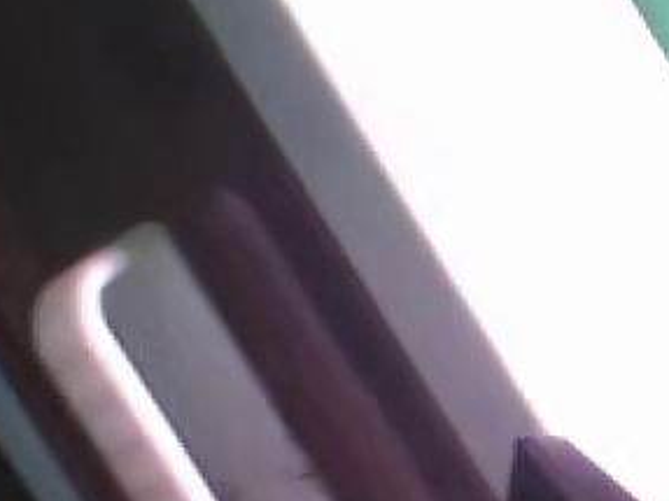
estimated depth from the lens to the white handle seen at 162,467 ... 19.4cm.
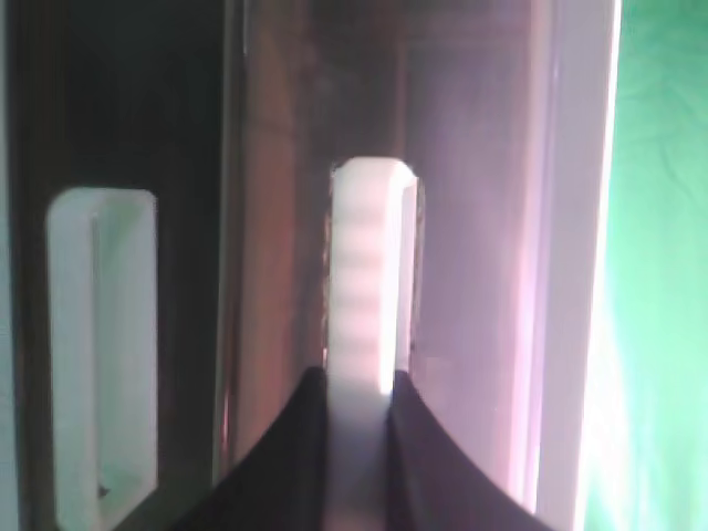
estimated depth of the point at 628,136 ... 37.0cm.
